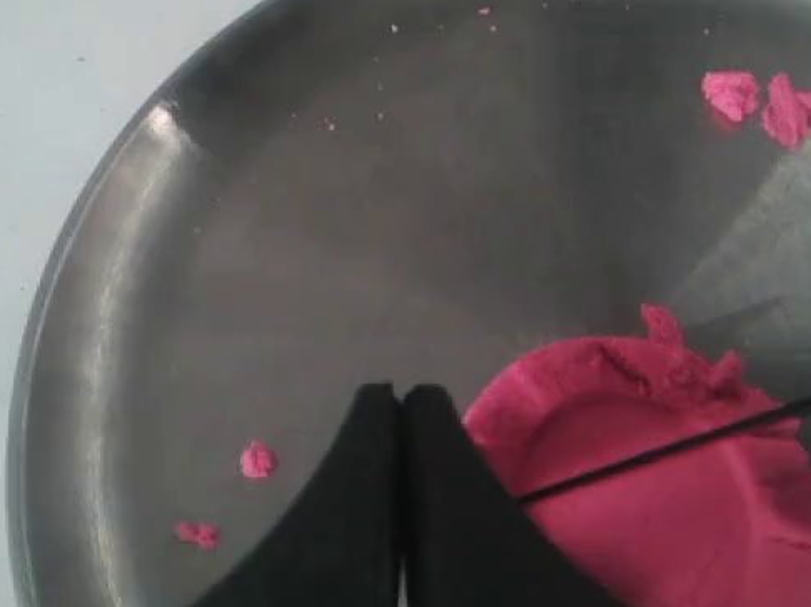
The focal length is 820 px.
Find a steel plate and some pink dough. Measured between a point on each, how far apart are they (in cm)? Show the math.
Steel plate: pixel (406, 187), depth ≈ 21.0 cm
Pink dough: pixel (730, 92), depth ≈ 21.7 cm
Difference in the image plane ≈ 8.8 cm
Depth difference = 21.7 − 21.0 = 0.7 cm
Distance = √(difference in the image plane² + depth difference²) = √(8.8² + 0.7²) = 8.8 cm
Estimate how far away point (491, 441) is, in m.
0.141
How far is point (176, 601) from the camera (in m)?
0.160
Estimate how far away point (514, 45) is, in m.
0.234
